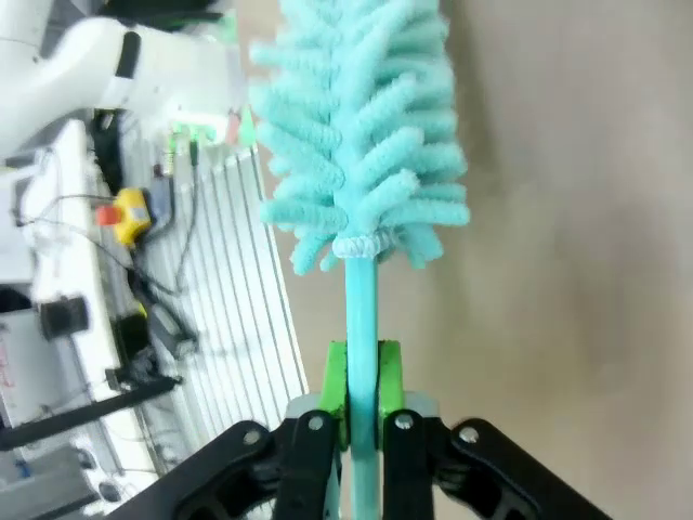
### What's the range from the camera to the surface at (449, 231)? (Unit: millimetres) Number only.
249

### How far back from the lens is the surface at (170, 343)? (Unit: millimetres) Number only.
618

### Ranking the surface at (536, 479) and the surface at (194, 139) by distance from the camera, which comes out farther?
surface at (194, 139)

### Find the depth of the surface at (551, 303). (Unit: millimetres) Number only.
219

### For my depth test, please say which of the surface at (336, 79) and the surface at (139, 27) is the farther object.
surface at (139, 27)

### Could you tell me how far apart the surface at (536, 479) and the surface at (139, 27) really are? (Unit: millimetres) Number only.
532

